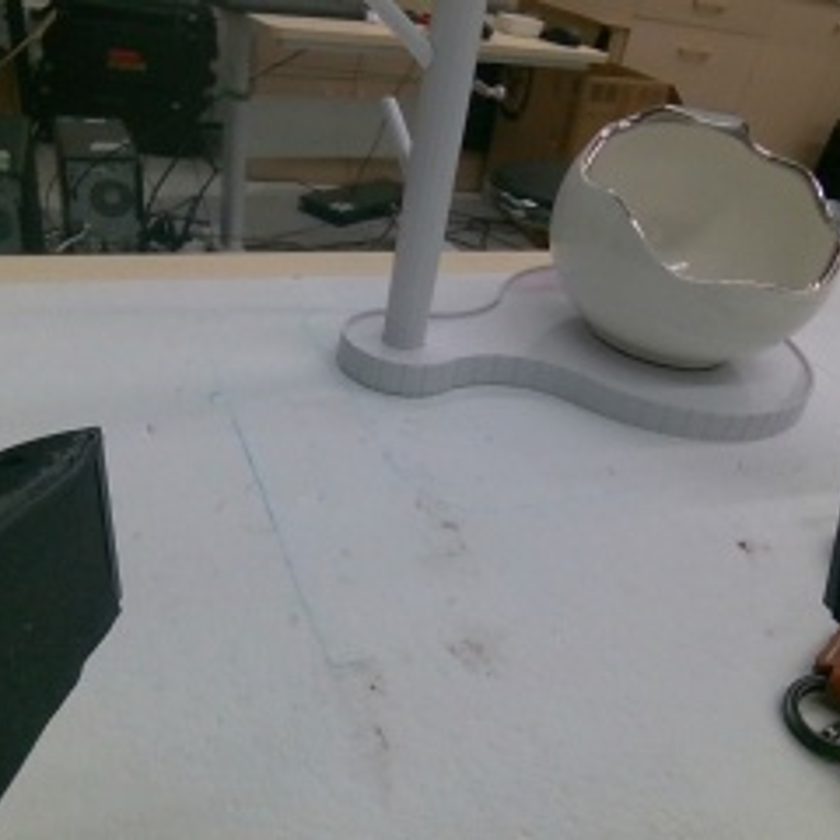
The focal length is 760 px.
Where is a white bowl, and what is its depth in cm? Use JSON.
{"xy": [698, 236], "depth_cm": 41.6}
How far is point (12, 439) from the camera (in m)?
0.277
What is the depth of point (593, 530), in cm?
28.4
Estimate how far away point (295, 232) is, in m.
2.217
